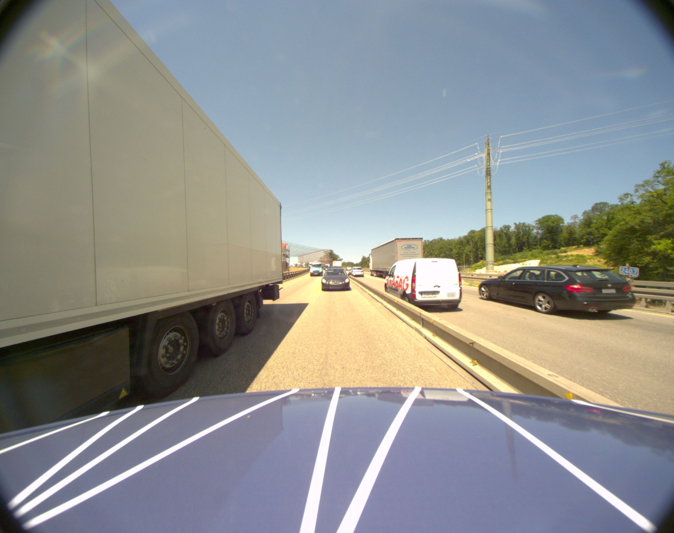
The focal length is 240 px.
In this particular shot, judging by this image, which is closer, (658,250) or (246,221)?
(246,221)

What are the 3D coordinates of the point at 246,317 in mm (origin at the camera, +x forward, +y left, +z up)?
(5633, 2177, -1141)

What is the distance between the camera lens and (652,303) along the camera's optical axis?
498 centimetres

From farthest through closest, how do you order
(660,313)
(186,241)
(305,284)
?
1. (305,284)
2. (660,313)
3. (186,241)

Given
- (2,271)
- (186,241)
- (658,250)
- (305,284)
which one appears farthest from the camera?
(658,250)

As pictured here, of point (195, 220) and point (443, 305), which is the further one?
point (443, 305)

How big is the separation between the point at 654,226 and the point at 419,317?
69.3 meters

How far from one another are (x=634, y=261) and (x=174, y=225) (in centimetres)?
6913

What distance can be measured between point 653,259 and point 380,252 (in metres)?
59.5

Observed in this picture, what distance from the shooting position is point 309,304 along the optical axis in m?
10.7

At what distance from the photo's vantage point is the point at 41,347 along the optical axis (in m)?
1.55

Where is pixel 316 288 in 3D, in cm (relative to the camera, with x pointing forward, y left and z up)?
(1785, 167, -147)

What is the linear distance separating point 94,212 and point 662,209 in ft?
224

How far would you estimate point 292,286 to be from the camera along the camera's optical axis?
20.5 meters

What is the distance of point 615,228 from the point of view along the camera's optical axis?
168 feet

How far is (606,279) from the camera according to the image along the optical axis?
5.64 metres

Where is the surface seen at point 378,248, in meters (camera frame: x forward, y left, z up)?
(30.11, -5.13, 2.66)

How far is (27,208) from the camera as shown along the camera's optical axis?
61.0 inches

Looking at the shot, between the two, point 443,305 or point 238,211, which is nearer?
point 238,211

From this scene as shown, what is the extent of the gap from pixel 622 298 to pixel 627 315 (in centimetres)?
37

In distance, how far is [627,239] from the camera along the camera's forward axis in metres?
45.7

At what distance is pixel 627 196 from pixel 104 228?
71307 millimetres

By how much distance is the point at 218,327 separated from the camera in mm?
4244
